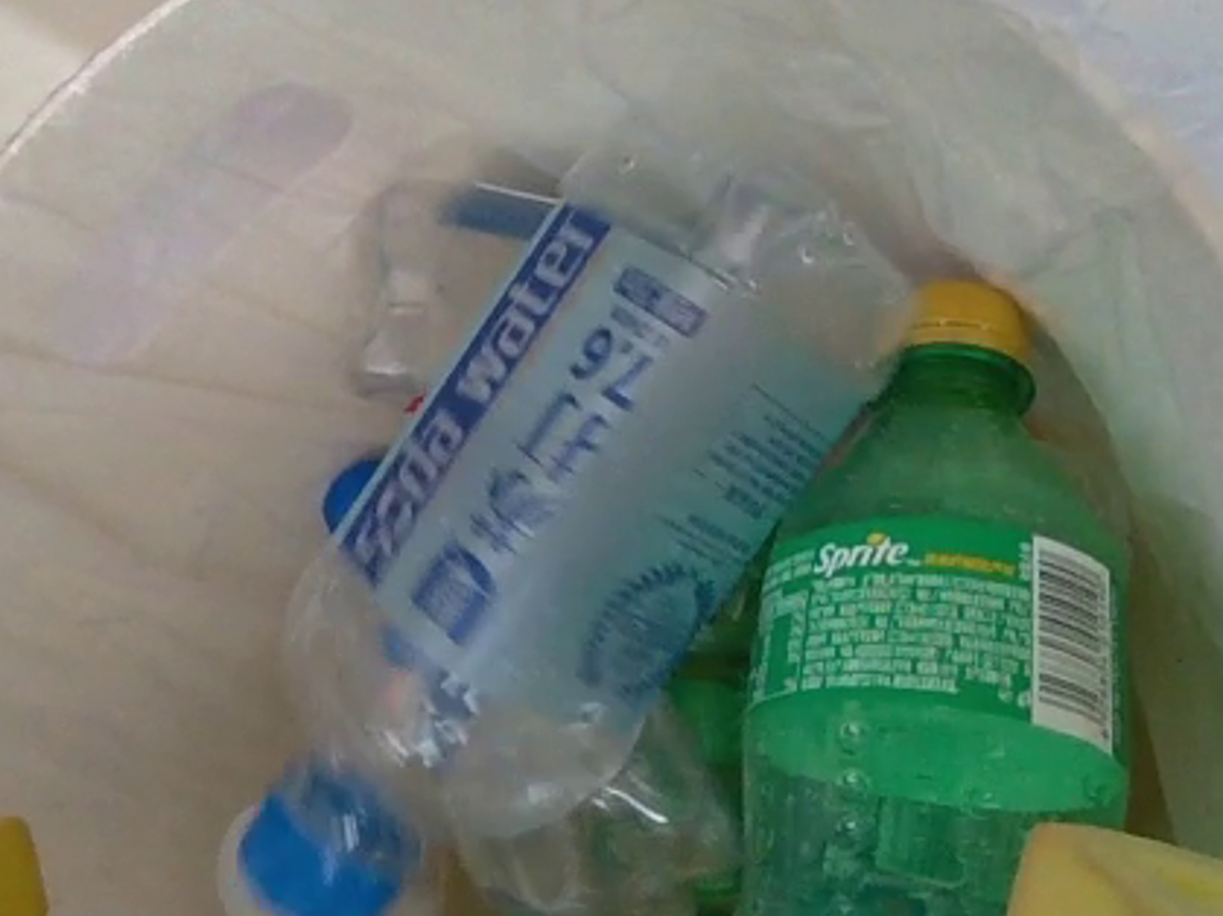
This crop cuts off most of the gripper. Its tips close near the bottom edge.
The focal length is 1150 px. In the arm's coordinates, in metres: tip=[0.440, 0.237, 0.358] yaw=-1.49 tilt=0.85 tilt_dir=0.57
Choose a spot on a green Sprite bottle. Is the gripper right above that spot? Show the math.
Green Sprite bottle: pixel (932, 759)
Going straight down, the gripper lands at: (819, 826)
Error right in the image ≈ 0.018 m
Error up in the image ≈ 0.010 m
Image right, in the arm's axes = (cos(yaw), sin(yaw)) = (cos(-1.49), sin(-1.49)) = (0.081, -0.997)
Image up, in the arm's axes = (-sin(yaw), cos(yaw)) = (0.997, 0.081)
Move = error right × image right + error up × image up = 0.018 × (0.081, -0.997) + 0.010 × (0.997, 0.081) = (0.011, -0.017) m
Goal = tip + move = (0.440, 0.237) + (0.011, -0.017) = (0.451, 0.220) m
Distance to move = √(0.011² + (-0.017)²) = 0.02025 m
Lined up (within 0.02 m)? 0.02025 ≥ 0.02, so no
